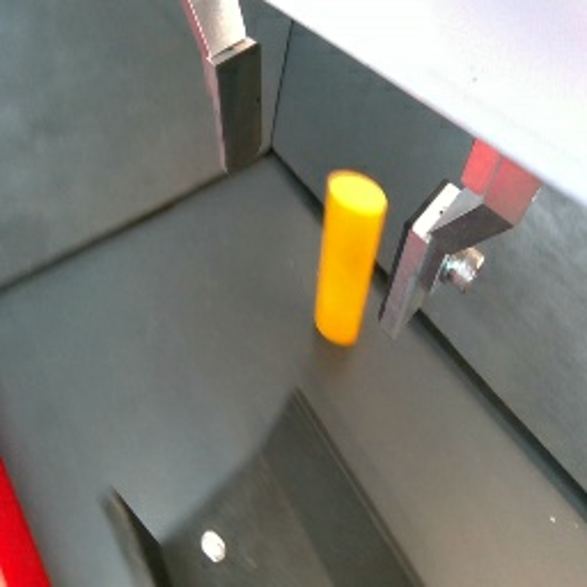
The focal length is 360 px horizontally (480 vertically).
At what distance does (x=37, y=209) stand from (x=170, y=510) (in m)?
0.22

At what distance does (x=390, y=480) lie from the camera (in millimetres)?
229

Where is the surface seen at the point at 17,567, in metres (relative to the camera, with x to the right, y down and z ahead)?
(-0.131, 0.099, 0.173)

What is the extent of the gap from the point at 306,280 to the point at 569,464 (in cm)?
20.3

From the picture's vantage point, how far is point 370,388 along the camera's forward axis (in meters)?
0.26

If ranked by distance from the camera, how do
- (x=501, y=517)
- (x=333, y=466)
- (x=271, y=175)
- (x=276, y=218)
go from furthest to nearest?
(x=271, y=175) > (x=276, y=218) > (x=501, y=517) > (x=333, y=466)

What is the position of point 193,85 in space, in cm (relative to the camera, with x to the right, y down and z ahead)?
(-9.1, -15.4, 34.9)

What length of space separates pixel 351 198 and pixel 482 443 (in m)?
0.15

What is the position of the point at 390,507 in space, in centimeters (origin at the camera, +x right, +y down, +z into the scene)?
(6.4, 9.8, 22.0)

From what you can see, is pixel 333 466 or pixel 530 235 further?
pixel 530 235

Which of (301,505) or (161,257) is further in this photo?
(161,257)

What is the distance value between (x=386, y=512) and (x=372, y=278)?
147 mm

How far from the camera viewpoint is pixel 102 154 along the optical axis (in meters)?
0.32

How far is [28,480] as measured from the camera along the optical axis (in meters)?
0.22

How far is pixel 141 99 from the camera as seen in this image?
1.078 ft

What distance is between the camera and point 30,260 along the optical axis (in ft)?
0.98

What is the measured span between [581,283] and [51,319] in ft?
1.25

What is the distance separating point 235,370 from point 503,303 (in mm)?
195

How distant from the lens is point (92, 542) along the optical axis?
20.7 centimetres

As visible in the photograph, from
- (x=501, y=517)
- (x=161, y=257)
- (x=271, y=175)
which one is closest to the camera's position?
(x=501, y=517)

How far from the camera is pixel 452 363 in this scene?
27.2 cm

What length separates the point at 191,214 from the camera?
0.35 m

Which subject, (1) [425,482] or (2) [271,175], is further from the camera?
(2) [271,175]
